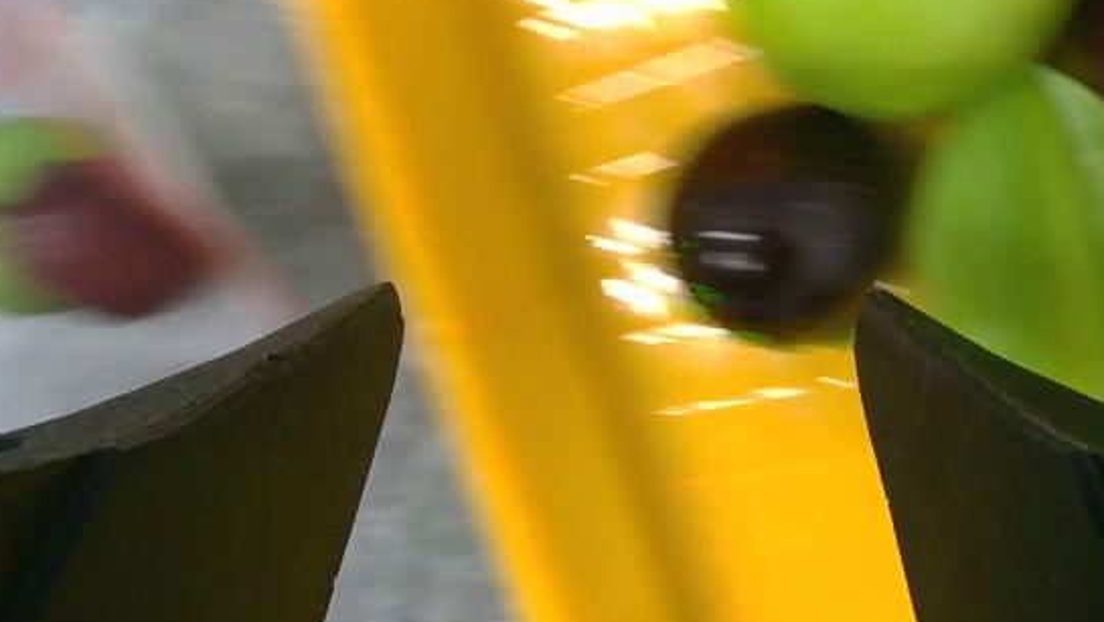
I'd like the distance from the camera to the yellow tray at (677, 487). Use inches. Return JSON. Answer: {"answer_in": 11}
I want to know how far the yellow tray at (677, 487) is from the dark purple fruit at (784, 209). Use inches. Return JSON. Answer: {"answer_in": 5}
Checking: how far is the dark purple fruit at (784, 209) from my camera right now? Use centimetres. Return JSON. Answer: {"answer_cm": 19}
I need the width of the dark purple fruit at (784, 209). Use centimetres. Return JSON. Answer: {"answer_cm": 6}
